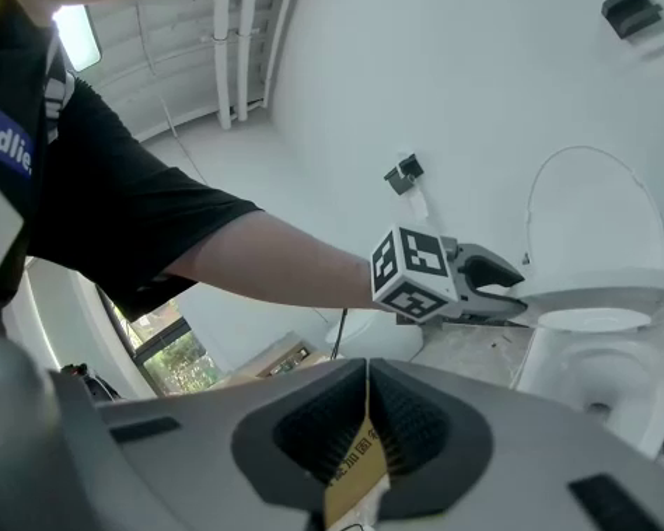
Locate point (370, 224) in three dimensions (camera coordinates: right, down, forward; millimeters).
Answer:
(270, -288, 1457)

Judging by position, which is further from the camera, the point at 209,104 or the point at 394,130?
the point at 209,104

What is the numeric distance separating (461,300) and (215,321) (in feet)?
5.678

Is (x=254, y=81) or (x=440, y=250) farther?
(x=254, y=81)

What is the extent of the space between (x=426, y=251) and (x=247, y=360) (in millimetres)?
1707

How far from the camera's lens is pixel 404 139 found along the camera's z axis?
89.3 cm

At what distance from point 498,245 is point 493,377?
0.638 m

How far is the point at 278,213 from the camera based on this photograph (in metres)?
1.782

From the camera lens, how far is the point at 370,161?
1.153 meters

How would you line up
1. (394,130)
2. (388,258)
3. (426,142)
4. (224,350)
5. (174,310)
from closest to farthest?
(388,258), (426,142), (394,130), (224,350), (174,310)

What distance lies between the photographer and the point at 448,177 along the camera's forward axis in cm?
81.4

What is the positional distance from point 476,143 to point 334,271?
828 mm

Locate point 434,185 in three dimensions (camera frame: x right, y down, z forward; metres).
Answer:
(0.489, -0.385, 0.898)

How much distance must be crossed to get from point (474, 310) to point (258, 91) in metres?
2.490

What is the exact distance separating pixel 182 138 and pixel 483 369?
2929mm

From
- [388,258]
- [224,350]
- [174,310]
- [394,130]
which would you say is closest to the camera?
[388,258]

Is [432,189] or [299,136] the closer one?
[432,189]

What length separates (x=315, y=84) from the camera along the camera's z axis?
1150mm

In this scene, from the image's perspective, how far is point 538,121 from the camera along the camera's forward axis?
0.408 meters

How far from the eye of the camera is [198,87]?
144.9 cm

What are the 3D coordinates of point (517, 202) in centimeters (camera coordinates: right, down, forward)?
(71.6, -24.2, 61.5)

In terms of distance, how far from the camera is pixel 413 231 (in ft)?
0.695

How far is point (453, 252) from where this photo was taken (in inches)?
8.62
